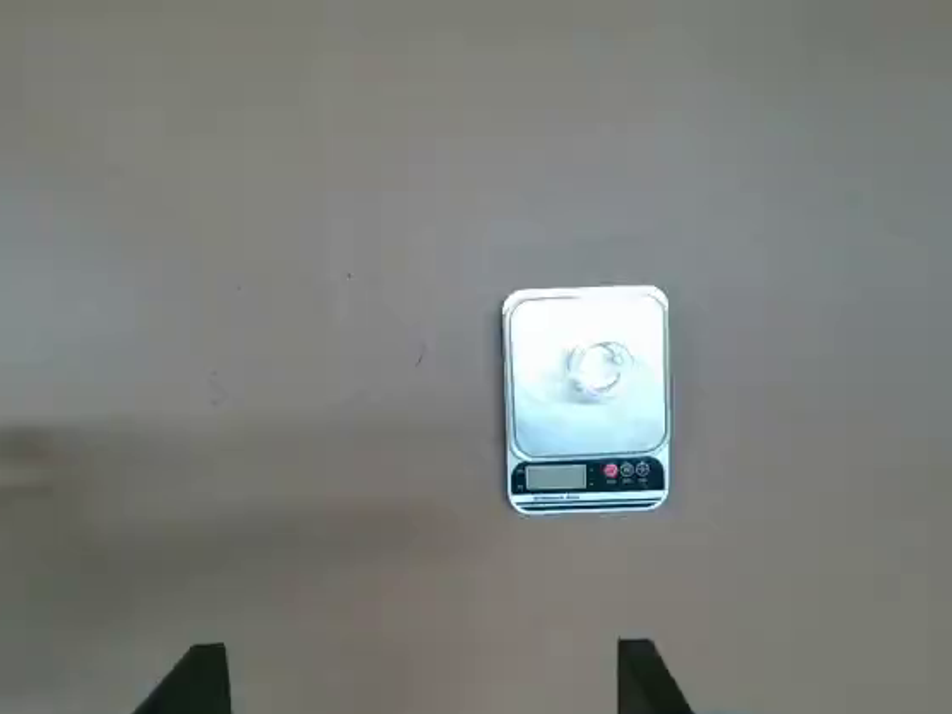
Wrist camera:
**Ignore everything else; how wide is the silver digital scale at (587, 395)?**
14.2 centimeters or so.

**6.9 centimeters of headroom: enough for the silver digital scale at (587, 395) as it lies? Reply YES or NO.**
YES

